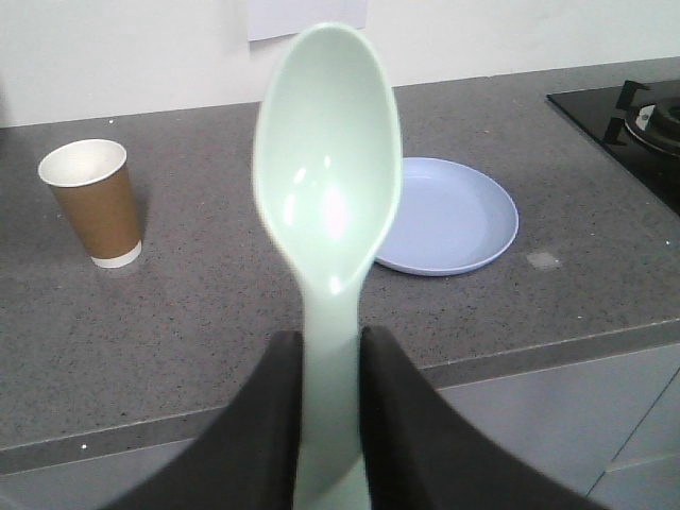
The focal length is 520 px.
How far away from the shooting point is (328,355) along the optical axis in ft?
0.369

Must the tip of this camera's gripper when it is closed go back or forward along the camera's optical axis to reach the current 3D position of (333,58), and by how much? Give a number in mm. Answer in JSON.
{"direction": "forward", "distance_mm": 23}

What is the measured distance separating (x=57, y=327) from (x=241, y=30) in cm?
53.5

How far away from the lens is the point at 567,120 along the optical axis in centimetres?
87.5

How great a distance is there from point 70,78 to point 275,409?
902mm

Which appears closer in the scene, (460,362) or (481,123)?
(460,362)

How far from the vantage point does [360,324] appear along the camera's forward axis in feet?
1.848

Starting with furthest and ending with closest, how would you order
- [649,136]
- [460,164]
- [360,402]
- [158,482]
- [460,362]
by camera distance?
1. [649,136]
2. [460,164]
3. [460,362]
4. [360,402]
5. [158,482]

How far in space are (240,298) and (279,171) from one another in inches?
18.36

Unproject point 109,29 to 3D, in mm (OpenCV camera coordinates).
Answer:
(-328, -312, 809)

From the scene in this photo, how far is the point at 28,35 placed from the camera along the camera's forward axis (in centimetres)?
79.1

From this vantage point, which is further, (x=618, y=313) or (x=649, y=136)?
(x=649, y=136)

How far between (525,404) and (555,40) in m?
0.690

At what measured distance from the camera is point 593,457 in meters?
0.775

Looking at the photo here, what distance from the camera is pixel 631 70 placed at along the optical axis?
1.011m

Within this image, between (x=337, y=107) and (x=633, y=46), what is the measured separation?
3.643 feet

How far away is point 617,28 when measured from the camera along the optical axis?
39.08 inches

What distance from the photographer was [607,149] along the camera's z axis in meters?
0.805

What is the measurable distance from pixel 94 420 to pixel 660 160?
0.805m

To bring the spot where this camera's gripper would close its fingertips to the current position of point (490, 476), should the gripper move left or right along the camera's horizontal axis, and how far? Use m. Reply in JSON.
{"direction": "right", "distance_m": 0.020}

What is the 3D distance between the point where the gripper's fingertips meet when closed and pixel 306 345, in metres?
0.017

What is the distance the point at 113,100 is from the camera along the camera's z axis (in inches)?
34.73

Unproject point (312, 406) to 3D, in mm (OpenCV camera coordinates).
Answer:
(-3, 37, 115)

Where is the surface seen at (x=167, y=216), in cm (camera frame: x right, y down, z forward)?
(-21.0, -2.4, 69.9)

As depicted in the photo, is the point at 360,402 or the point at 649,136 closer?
the point at 360,402

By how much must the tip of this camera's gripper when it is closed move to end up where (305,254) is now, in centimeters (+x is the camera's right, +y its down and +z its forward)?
(-0.6, -2.5, 1.8)

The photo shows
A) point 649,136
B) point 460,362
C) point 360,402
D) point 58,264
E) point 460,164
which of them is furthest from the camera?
point 649,136
